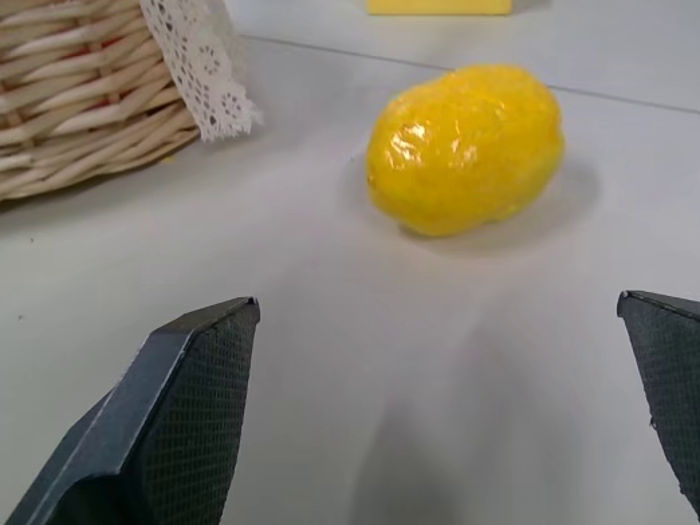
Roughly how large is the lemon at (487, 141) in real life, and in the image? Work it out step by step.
Real size ≈ 6.9 cm
Edges: (368, 181), (560, 117)
Apparent size = √((560 − 368)² + (181 − 117)²) = 202 px
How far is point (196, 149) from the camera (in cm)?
24.5
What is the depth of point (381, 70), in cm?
28.6
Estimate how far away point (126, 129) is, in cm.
20.9
